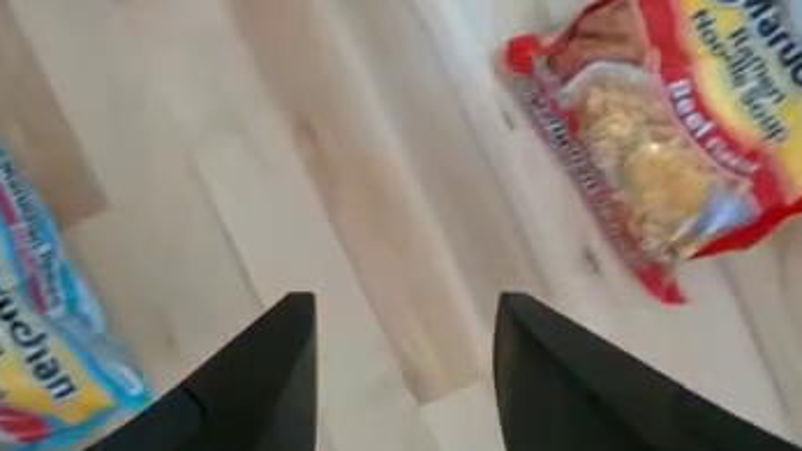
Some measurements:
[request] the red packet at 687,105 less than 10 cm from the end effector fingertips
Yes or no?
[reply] No
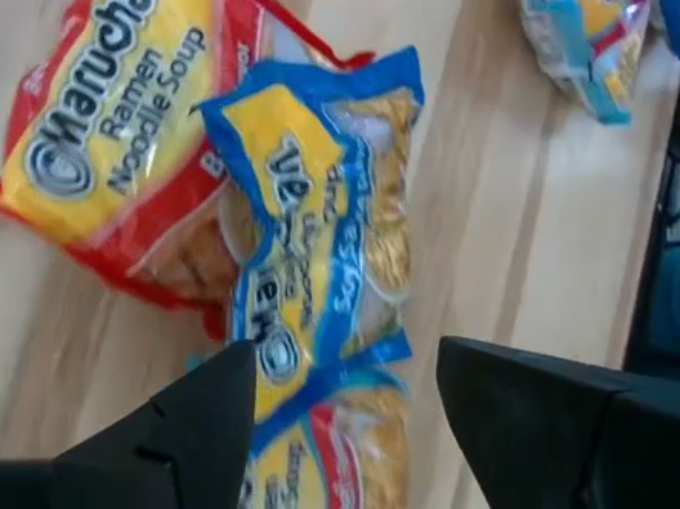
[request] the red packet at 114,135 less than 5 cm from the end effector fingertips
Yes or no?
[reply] No
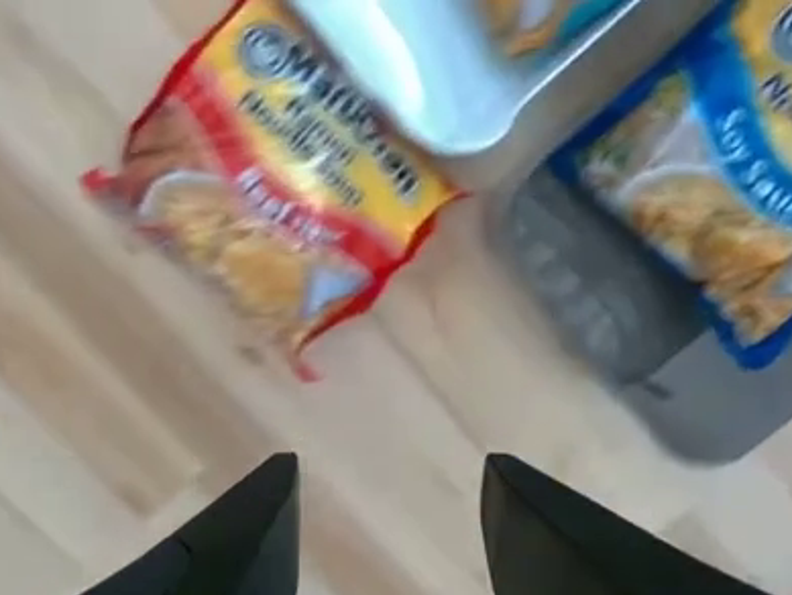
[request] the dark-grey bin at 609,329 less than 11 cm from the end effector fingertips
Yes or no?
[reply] No
